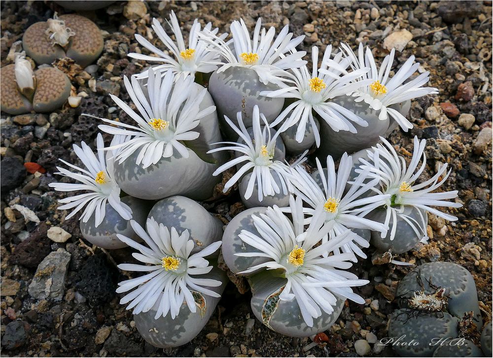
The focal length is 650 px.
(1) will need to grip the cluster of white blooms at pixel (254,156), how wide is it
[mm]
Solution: 109
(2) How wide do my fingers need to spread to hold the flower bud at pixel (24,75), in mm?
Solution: 6
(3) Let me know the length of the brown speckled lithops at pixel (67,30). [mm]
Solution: 32
